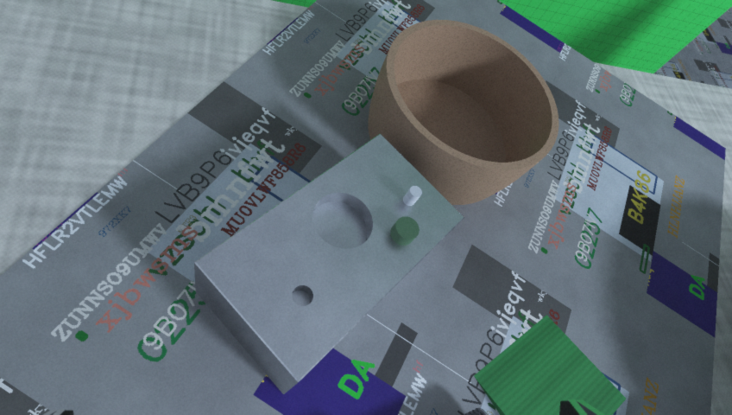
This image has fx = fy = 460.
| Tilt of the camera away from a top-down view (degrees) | 33 |
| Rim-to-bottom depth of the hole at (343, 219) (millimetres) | 9 |
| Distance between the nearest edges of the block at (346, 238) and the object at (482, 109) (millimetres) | 10 |
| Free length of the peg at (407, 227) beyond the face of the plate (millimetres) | 7 |
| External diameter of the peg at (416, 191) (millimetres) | 6 |
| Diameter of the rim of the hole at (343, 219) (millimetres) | 28 |
